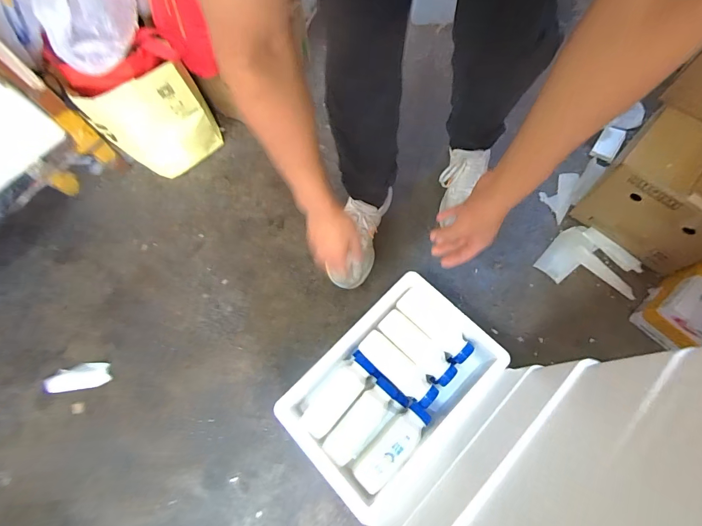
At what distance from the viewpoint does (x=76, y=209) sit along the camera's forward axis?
90.4 cm

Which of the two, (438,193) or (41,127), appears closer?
(438,193)

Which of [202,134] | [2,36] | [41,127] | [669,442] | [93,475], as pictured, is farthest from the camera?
[41,127]

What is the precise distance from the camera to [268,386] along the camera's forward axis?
743mm

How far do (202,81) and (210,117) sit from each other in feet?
0.263

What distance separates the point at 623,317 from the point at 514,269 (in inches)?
8.58

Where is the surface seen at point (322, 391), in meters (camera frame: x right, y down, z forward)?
(-0.051, 0.225, 0.655)

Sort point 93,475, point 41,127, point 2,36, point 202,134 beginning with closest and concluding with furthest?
1. point 2,36
2. point 93,475
3. point 202,134
4. point 41,127

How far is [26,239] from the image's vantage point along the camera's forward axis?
88.4 cm

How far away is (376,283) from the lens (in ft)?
2.665

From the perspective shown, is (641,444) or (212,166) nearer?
(641,444)

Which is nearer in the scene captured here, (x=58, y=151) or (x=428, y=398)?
(x=428, y=398)

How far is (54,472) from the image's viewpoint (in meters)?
0.700

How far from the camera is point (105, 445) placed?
28.12 inches

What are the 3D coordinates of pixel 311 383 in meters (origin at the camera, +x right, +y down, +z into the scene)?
(-0.068, 0.206, 0.639)

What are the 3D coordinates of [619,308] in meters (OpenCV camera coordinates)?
(0.538, 0.089, 0.761)

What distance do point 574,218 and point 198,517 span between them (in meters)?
0.955

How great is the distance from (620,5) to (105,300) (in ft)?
3.147

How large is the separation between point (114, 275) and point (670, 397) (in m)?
0.949

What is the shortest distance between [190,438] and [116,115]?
673mm

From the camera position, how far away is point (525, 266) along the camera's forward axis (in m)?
0.807

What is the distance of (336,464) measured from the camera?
60.4 cm

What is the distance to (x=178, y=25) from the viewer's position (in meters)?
0.660
